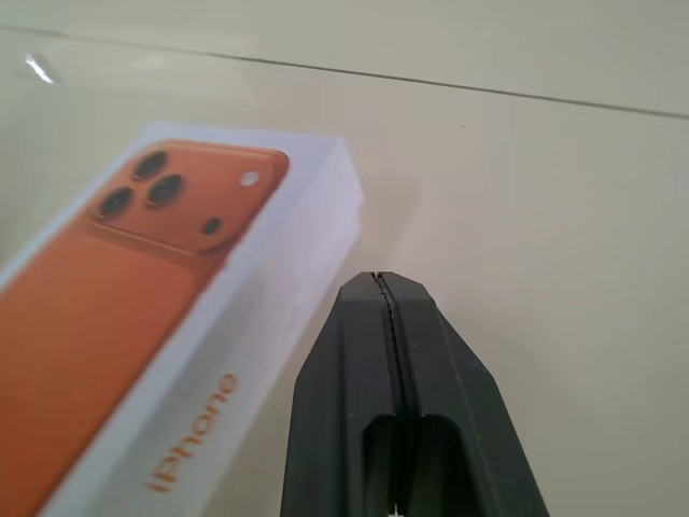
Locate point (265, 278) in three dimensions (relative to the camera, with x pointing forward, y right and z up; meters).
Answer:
(0.119, -0.021, -0.006)

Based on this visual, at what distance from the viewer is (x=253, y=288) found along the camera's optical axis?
0.12m

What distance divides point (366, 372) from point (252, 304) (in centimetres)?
6.1

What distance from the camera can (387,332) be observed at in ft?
0.23

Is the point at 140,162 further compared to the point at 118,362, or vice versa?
the point at 140,162

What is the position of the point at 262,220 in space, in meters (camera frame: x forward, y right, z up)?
(0.124, -0.022, 0.011)

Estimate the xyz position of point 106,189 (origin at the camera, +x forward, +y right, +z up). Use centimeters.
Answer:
(15.2, -8.4, 2.5)

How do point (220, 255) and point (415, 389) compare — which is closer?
point (415, 389)

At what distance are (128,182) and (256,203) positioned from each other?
0.06 m

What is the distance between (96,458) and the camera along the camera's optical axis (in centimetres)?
9.1

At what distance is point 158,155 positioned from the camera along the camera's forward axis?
15.5cm

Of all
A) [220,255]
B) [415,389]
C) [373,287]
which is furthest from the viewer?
[220,255]

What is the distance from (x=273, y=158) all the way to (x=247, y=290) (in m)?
0.05

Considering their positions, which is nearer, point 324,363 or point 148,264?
point 324,363

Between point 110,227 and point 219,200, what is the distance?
0.129 ft

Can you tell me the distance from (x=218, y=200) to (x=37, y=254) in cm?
6.4

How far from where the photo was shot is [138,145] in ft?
0.53

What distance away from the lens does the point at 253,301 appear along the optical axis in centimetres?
11.6

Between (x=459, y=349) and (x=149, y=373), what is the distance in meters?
0.07

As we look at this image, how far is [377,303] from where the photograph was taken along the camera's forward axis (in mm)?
76

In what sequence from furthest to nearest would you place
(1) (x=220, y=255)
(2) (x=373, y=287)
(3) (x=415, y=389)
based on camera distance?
1. (1) (x=220, y=255)
2. (2) (x=373, y=287)
3. (3) (x=415, y=389)

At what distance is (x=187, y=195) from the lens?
5.46 inches

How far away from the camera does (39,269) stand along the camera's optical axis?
0.443 feet
